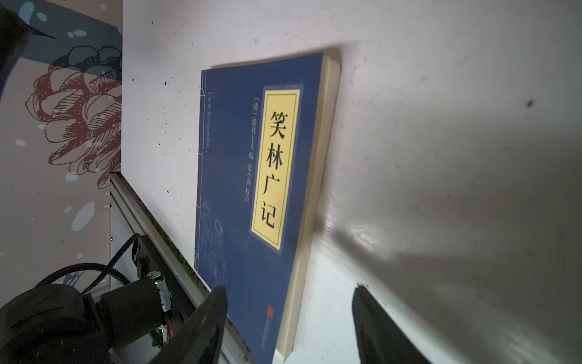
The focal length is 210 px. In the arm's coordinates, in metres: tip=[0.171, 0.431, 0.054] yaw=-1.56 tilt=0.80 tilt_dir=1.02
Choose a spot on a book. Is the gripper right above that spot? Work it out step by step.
Book: pixel (239, 176)
Spot straight below the gripper: (331, 262)
Offset right in the image ≈ -0.069 m
Offset up in the image ≈ 0.048 m
Image right, in the arm's axes = (cos(yaw), sin(yaw)) = (cos(-1.56), sin(-1.56)) = (0.011, -1.000)
Image up, in the arm's axes = (-sin(yaw), cos(yaw)) = (1.000, 0.011)
Move = offset right * image right + offset up * image up = -0.069 * (0.011, -1.000) + 0.048 * (1.000, 0.011) = (0.047, 0.070) m
Target = tip + move = (0.171, 0.431) + (0.047, 0.070) = (0.218, 0.501) m
Length of the move = sqrt(0.047^2 + 0.070^2) = 0.084 m
Lined up (within 0.02 m)? 0.084 >= 0.02, so no
